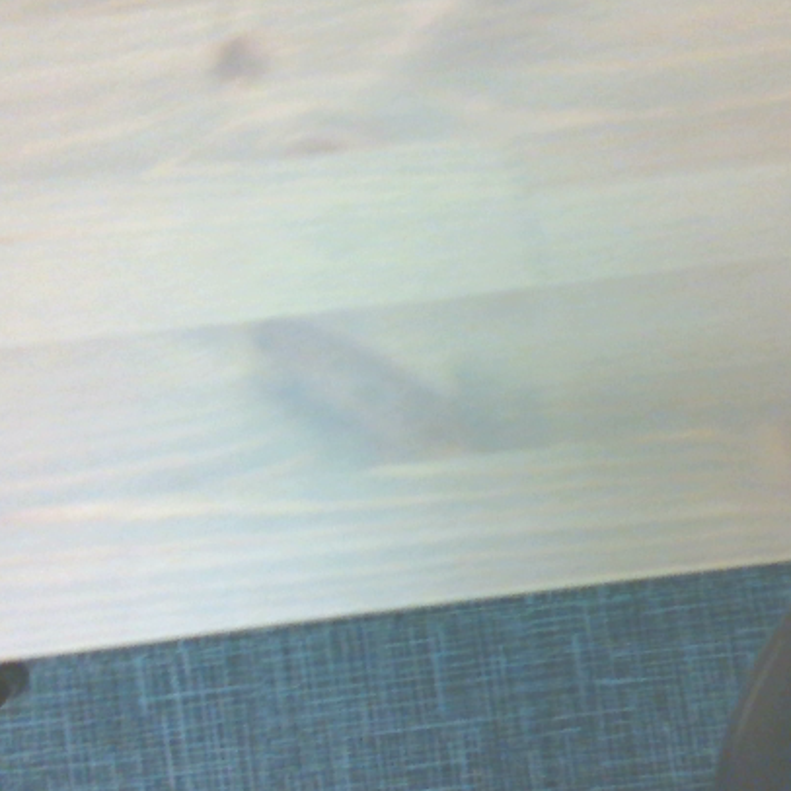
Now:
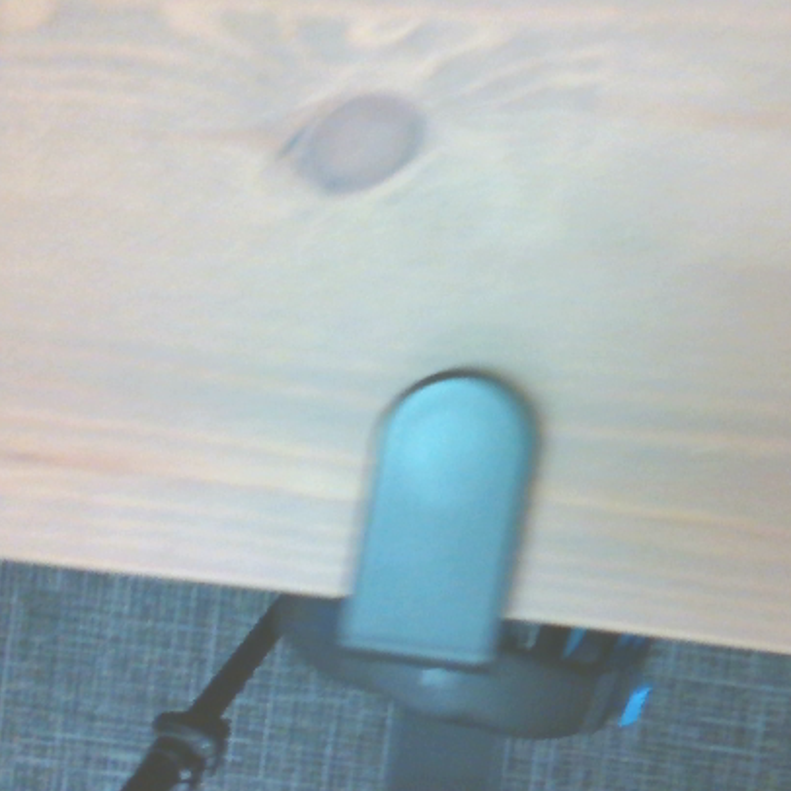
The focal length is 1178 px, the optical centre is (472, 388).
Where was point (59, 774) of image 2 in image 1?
out of view
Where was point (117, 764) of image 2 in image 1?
out of view
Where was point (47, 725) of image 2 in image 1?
out of view
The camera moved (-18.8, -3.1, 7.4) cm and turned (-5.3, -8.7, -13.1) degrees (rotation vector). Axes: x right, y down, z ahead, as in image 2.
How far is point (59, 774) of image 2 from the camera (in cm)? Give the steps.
Same point in image 1: out of view, so can't triangulate
Depth ≈ 111.9 cm
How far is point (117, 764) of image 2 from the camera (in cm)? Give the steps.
Same point in image 1: out of view, so can't triangulate
Depth ≈ 111.2 cm
